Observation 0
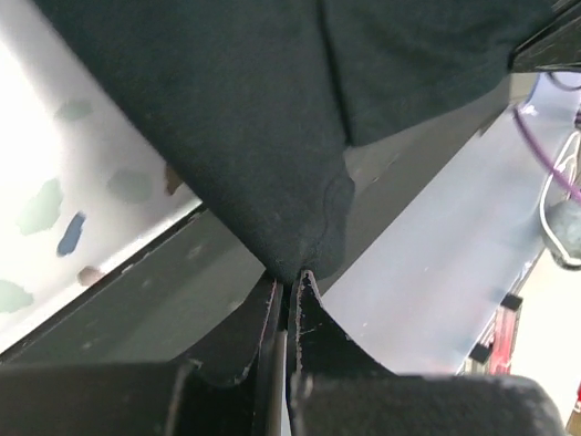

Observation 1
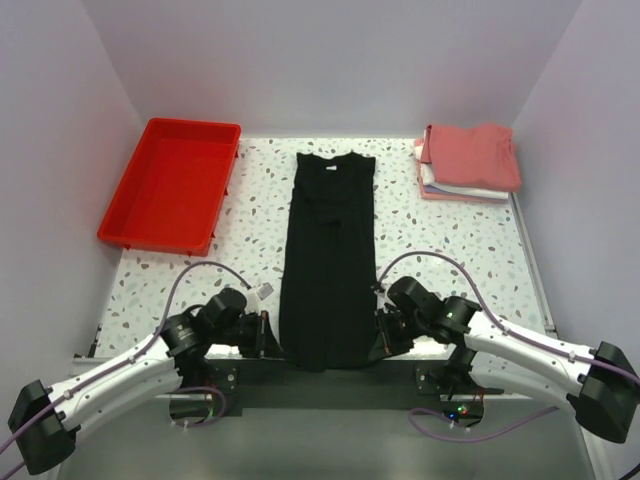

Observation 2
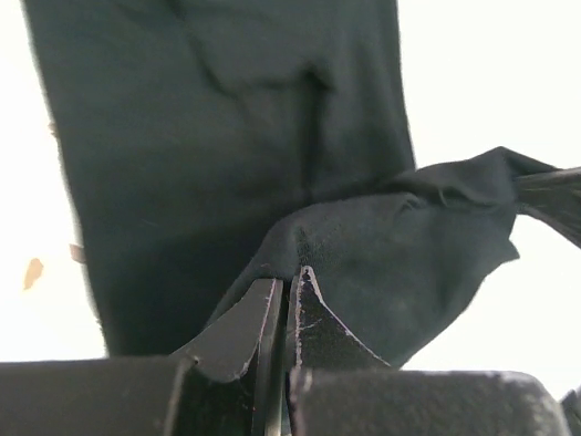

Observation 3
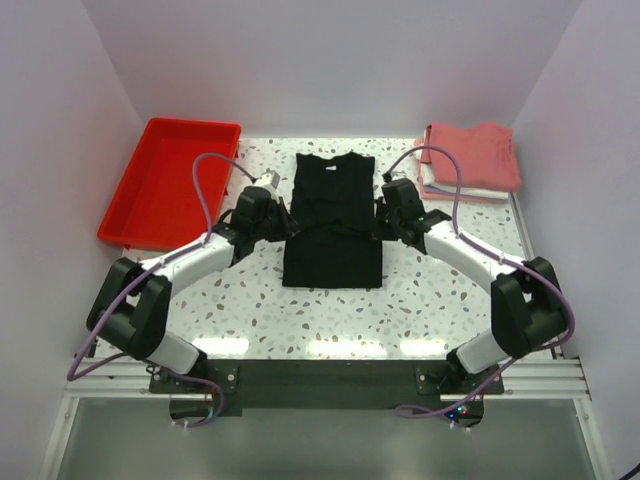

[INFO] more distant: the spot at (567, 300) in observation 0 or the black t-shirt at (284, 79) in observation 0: spot at (567, 300) in observation 0
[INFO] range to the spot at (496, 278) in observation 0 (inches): 23.8
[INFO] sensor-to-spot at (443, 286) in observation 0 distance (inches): 17.7
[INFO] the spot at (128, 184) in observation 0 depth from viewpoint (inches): 6.5
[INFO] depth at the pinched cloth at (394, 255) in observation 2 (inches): 8.7
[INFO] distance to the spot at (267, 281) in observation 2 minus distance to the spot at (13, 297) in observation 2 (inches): -3.0
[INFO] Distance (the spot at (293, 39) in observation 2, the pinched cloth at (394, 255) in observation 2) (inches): 5.4
